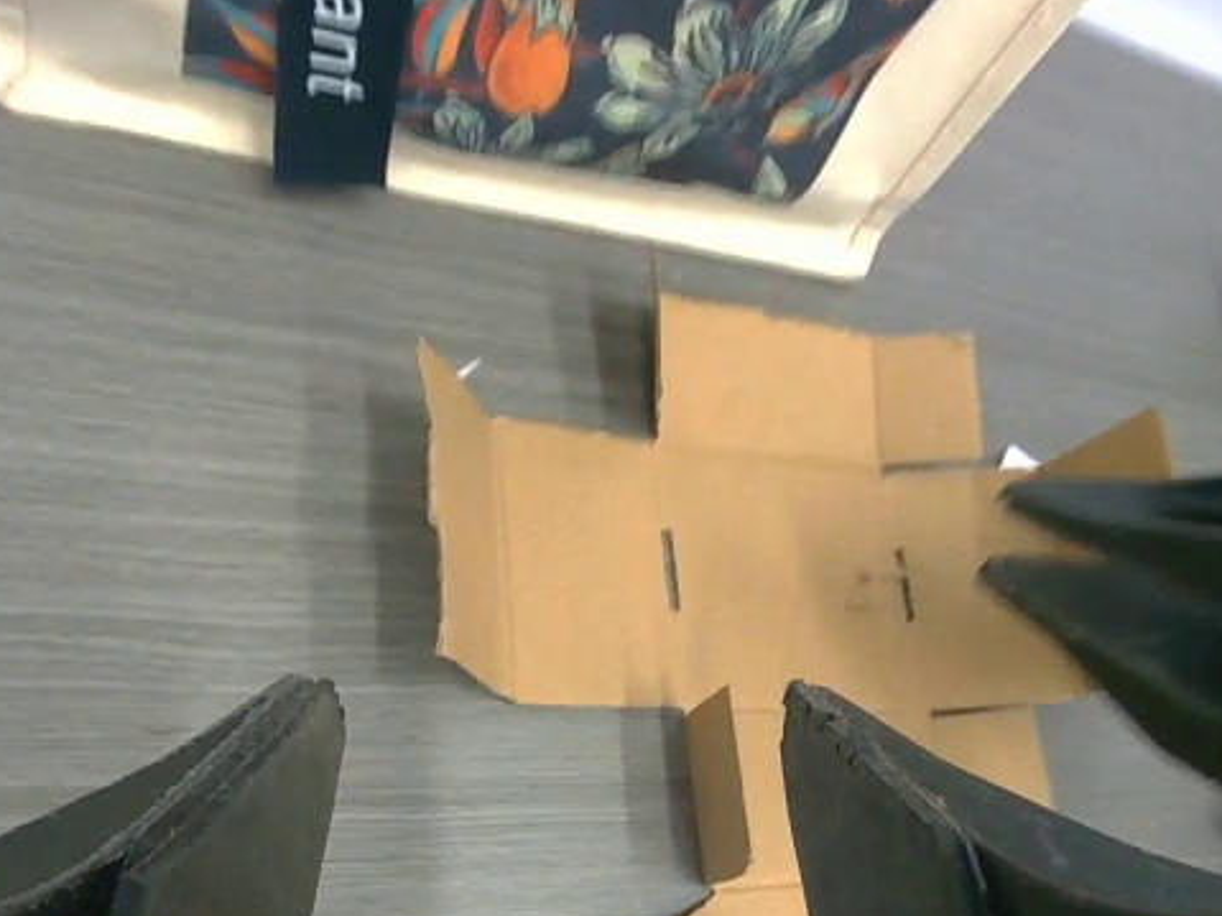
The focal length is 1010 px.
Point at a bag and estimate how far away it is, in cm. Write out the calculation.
Position in the image: (758, 116)
Edge pixels: (80, 123), (980, 123)
Apparent size = 980 - 80 = 900 px
True size ≈ 31.9 cm
Distance = focal length * true size / apparent size = 1010 * 31.9 / 900 = 35.8 cm
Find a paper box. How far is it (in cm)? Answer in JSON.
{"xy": [802, 524], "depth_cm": 38.4}
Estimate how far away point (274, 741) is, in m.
0.119
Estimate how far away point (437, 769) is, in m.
0.295
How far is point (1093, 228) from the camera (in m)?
0.542
